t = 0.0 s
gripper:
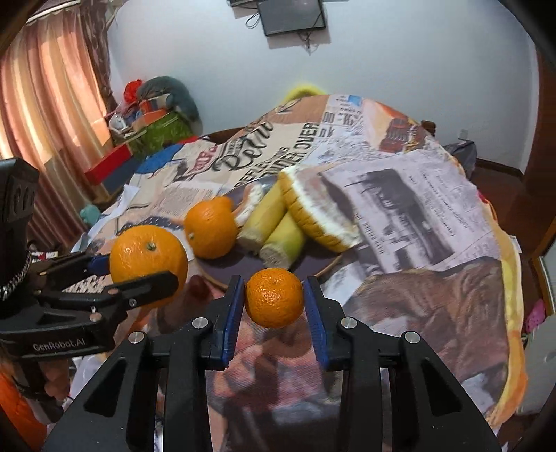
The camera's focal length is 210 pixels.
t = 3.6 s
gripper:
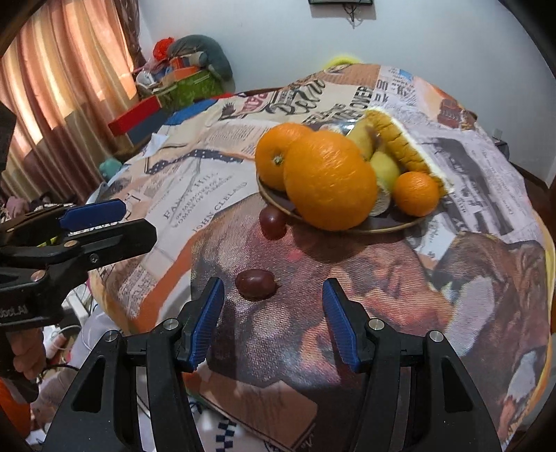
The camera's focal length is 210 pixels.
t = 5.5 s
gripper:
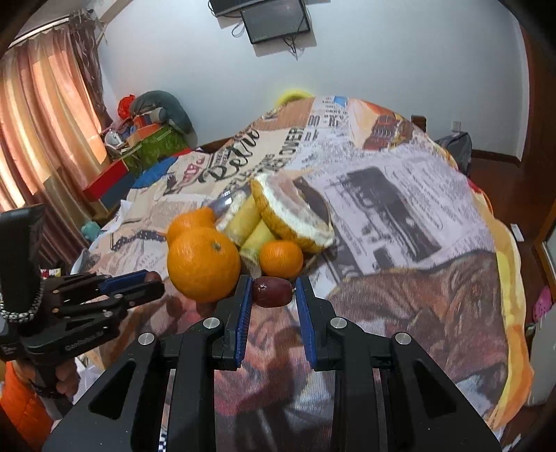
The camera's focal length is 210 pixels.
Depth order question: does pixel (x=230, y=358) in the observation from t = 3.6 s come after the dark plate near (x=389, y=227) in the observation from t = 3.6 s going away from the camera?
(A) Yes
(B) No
(B) No
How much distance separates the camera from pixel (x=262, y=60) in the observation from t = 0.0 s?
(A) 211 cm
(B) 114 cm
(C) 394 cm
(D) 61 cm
(B) 114 cm
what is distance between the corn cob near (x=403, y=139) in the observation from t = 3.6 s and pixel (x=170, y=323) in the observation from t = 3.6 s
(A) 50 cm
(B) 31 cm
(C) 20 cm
(C) 20 cm
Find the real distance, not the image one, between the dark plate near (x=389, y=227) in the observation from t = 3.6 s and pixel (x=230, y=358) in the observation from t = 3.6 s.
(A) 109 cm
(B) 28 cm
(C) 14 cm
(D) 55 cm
(C) 14 cm
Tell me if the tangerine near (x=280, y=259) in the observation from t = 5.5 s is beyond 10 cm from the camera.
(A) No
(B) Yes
(B) Yes
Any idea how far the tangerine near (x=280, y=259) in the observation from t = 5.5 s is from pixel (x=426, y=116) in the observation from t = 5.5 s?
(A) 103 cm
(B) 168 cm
(B) 168 cm
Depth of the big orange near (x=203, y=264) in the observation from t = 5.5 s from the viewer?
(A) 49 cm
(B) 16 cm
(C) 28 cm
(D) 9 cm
(B) 16 cm
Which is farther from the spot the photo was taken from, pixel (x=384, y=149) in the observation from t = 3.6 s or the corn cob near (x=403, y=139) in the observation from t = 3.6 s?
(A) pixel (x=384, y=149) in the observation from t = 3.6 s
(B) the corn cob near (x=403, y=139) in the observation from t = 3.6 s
(A) pixel (x=384, y=149) in the observation from t = 3.6 s
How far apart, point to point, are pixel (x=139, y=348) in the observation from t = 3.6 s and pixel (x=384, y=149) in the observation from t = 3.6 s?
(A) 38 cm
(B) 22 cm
(B) 22 cm
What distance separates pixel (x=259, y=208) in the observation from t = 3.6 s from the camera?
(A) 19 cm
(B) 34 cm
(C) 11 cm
(A) 19 cm
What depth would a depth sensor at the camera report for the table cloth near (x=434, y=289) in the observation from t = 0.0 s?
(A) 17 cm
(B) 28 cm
(A) 17 cm
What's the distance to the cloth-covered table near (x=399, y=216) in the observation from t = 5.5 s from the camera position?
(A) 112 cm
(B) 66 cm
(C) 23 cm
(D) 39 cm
(C) 23 cm
